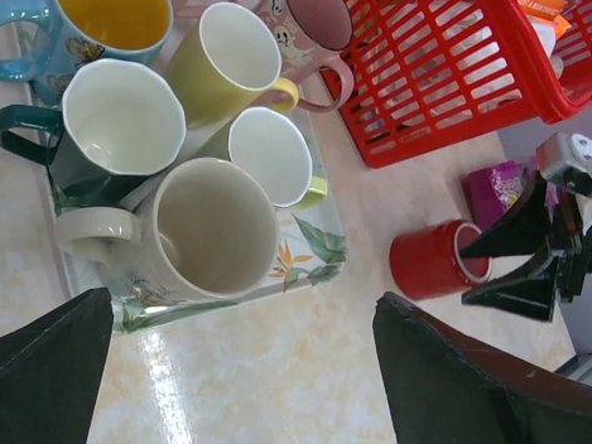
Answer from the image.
1. If this image were projected onto a thin translucent screen, which side of the yellow-green mug at (x=225, y=64) would the dark green mug at (x=116, y=133) seem to be on, right or left, to someone standing behind the screen?
1: left
2: right
2: right
2. If you packed items into a bag while scanning the picture left to right, would the yellow-green mug at (x=225, y=64) go in after the dark green mug at (x=116, y=133)?
1: yes
2: no
1: yes
3. Scanning the image column by column from left to right, which do you reach first, the pink mug at (x=303, y=10) or the cream mug at (x=200, y=240)?
1: the pink mug
2: the cream mug
2: the cream mug
